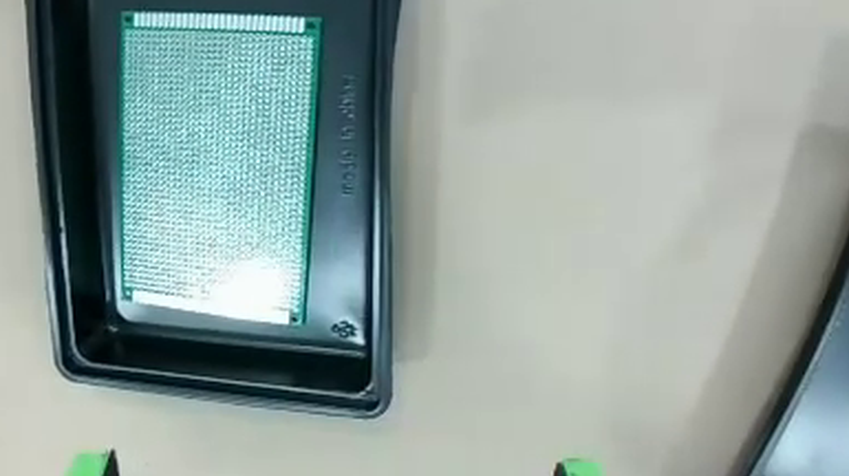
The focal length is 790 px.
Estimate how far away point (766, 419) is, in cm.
28.3
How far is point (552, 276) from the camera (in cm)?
28.7
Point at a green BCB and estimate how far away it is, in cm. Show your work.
Pixel: (219, 168)
Opposite edges: (208, 307), (221, 14)
Span in pixels = √((221 - 208)² + (307 - 14)²) = 293 px
True span ≈ 11.7 cm
Depth = focal length · true span / span in pixels = 790 · 11.7 / 293 = 31.5 cm
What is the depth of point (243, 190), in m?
0.302
